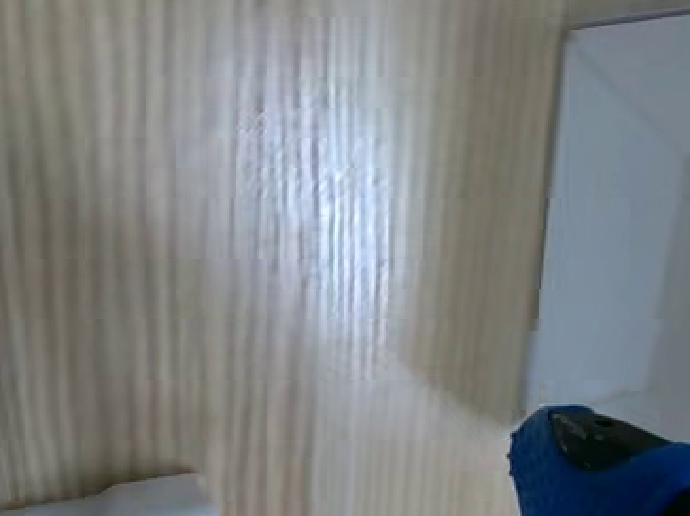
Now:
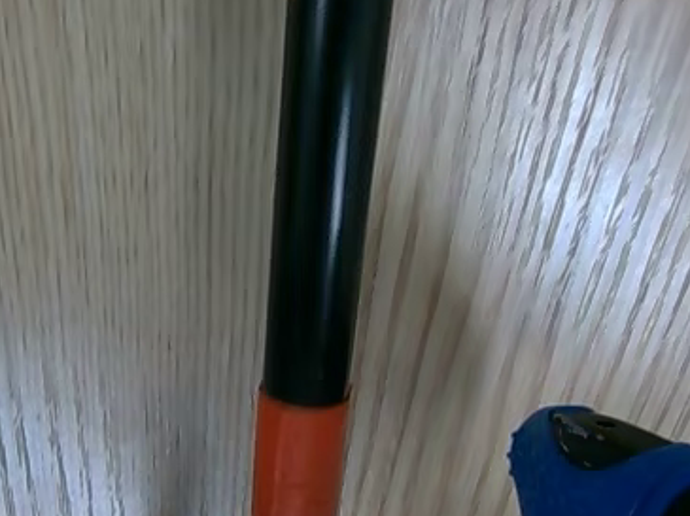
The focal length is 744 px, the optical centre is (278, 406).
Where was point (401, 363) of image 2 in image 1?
[36, 290]
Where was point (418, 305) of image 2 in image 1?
[36, 241]
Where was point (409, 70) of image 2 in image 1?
out of view
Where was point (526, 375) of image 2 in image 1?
[138, 290]
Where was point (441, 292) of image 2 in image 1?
[51, 229]
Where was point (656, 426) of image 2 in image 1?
[253, 321]
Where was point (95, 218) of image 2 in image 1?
out of view
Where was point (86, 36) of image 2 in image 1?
out of view
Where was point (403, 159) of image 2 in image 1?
out of view
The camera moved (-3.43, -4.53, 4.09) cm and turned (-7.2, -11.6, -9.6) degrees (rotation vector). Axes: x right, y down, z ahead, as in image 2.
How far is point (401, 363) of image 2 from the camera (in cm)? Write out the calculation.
In image 1: (36, 290)
Lens distortion: small
Without the rotation = (36, 290) rotated by (7.2, 11.6, 9.6) degrees = (219, 173)
Shift in y = 173 - 363 = -190 px
Pixels from centre = 173 - 406 = -233 px
Depth = (focal length * move down - pixels from centre * move ahead) / shift = (744 * (-4.53) - (-233) * 4.09) / (-190) = (-3370.32 - (-952.97)) / (-190) = -2417.35 / (-190) = 12.7 cm
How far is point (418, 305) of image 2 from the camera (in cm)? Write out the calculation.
In image 1: (36, 241)
Lens distortion: small
Without the rotation = (36, 241) rotated by (7.2, 11.6, 9.6) degrees = (226, 123)
Shift in x = 226 - 418 = -192 px
Pixels from centre = 226 - 278 = -52 px
Depth = (focal length * move right - pixels from centre * move ahead) / shift = (744 * (-3.43) - (-52) * 4.09) / (-192) = (-2551.92 - (-212.68)) / (-192) = -2339.24 / (-192) = 12.2 cm
